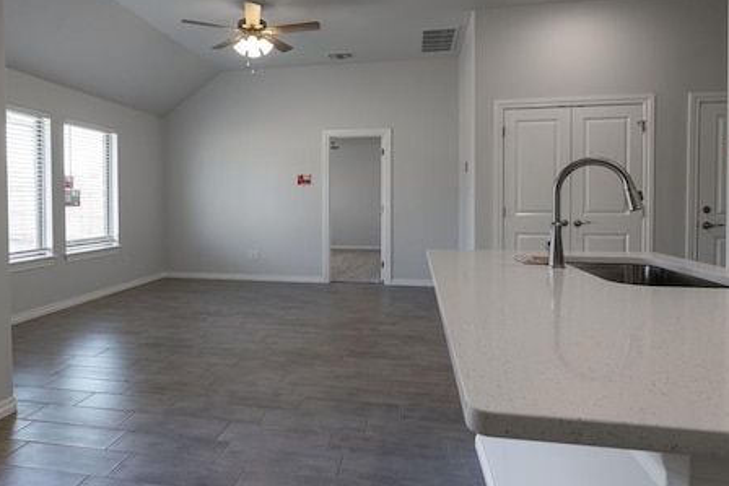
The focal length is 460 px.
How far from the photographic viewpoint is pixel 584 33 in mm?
4159

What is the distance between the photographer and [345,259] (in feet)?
29.3

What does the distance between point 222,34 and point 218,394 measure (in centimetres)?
379

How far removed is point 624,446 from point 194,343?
3.68 metres

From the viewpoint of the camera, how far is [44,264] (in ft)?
14.9

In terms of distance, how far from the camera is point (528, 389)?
0.63 meters

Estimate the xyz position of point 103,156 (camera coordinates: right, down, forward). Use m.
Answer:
(-3.25, -1.08, 5.46)

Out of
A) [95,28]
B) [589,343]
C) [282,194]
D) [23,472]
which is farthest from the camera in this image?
[282,194]

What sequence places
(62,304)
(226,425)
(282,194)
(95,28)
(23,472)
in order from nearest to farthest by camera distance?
(23,472)
(226,425)
(95,28)
(62,304)
(282,194)

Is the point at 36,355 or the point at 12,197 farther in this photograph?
the point at 12,197

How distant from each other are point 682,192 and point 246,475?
13.8 ft

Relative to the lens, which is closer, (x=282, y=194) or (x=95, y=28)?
(x=95, y=28)

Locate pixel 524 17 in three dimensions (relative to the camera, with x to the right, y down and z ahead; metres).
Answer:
(1.44, -2.07, 4.19)

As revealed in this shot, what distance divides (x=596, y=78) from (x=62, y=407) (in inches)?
187

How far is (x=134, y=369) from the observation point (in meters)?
3.16

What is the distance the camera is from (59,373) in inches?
121

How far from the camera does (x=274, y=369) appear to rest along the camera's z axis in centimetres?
324

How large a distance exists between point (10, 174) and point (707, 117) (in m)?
6.34

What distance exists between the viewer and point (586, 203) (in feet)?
14.2

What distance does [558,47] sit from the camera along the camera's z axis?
4199mm

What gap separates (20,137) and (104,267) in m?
1.82

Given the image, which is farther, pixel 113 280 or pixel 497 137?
pixel 113 280

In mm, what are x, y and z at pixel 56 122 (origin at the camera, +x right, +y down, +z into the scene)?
(-3270, -1277, 4589)
